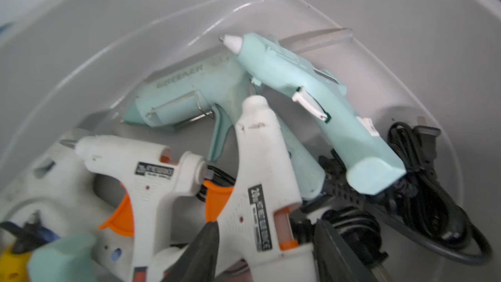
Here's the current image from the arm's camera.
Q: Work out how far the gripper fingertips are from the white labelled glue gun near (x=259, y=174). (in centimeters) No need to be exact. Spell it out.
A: three centimetres
